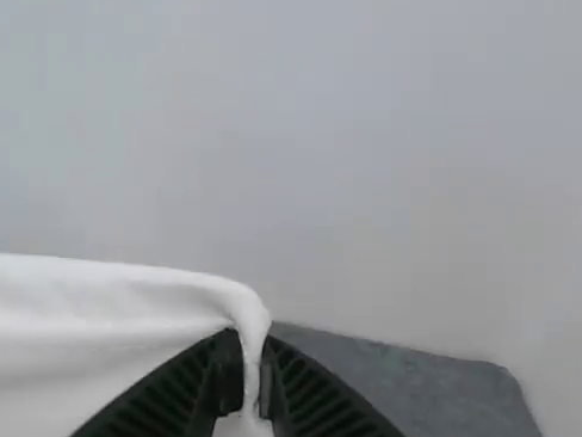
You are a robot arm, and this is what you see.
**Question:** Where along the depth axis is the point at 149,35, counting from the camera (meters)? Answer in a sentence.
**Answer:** The camera sees the point at 149,35 at a depth of 0.449m.

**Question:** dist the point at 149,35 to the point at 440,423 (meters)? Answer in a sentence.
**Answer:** The distance from the point at 149,35 to the point at 440,423 is 0.470m.

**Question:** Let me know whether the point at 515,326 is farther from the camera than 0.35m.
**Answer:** Yes

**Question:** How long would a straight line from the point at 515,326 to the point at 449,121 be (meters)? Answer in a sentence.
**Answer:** The 3D distance between the point at 515,326 and the point at 449,121 comes to 0.307m.

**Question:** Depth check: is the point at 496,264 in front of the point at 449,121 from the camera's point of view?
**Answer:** No

